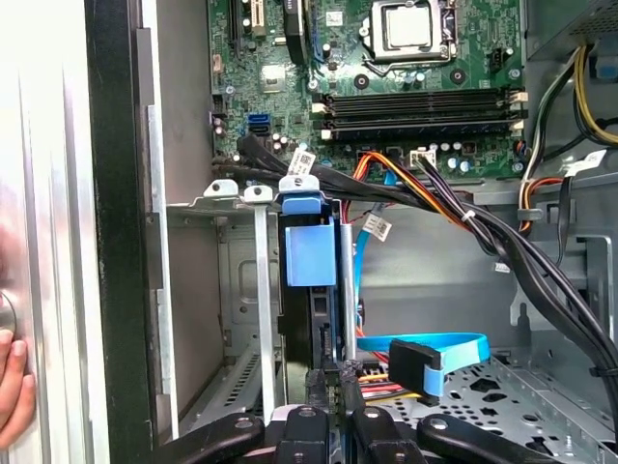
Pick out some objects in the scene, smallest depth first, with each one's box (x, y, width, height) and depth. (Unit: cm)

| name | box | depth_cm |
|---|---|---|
| black RAM slot | [323, 120, 190, 22] | 27.8 |
| black RAM slot | [314, 113, 208, 17] | 27.8 |
| green motherboard | [209, 0, 317, 180] | 28.4 |
| black RAM slot | [313, 88, 205, 15] | 28.7 |
| black RAM slot | [324, 102, 184, 17] | 28.9 |
| black RAM slot | [323, 96, 185, 13] | 29.2 |

